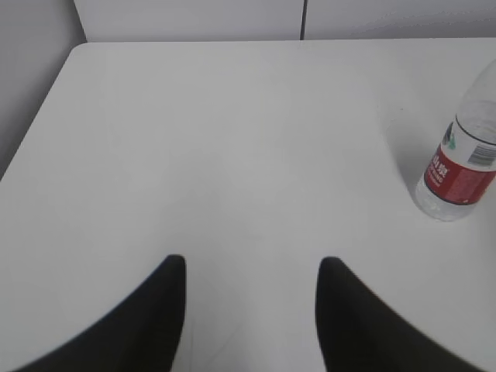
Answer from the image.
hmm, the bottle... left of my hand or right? Right.
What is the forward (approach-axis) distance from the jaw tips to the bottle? ~24.7 centimetres.
